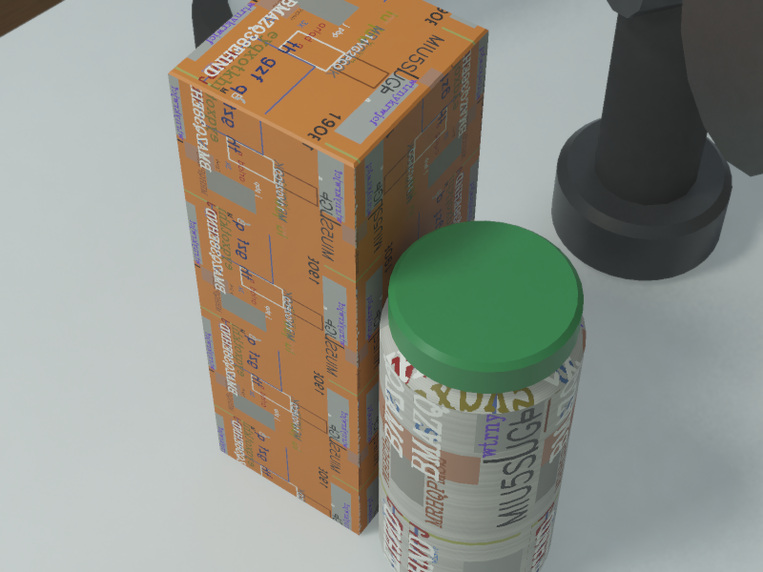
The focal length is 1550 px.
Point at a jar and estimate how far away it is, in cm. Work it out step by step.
Location: (476, 398)
Opposite edges: (380, 395), (575, 397)
Apparent size = sqrt((575 - 380)^2 + (397 - 395)^2) = 195 px
Real size: about 6.3 cm
Distance = focal length * real size / apparent size = 1550 * 6.3 / 195 = 50.1 cm
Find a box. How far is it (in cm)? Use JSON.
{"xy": [319, 216], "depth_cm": 46.1}
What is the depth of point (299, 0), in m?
0.48
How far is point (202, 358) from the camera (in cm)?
64.5
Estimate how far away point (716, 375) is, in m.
0.64
